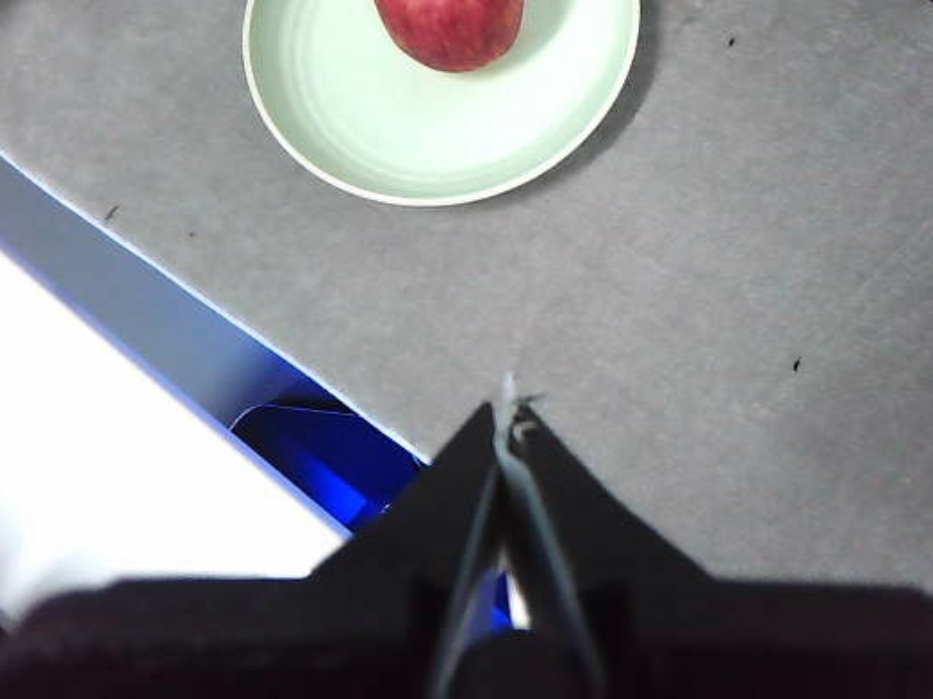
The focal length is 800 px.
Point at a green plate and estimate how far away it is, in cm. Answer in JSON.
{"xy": [404, 132], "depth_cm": 41.1}
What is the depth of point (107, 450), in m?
0.386
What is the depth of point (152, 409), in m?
0.390
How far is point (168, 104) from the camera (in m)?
0.435
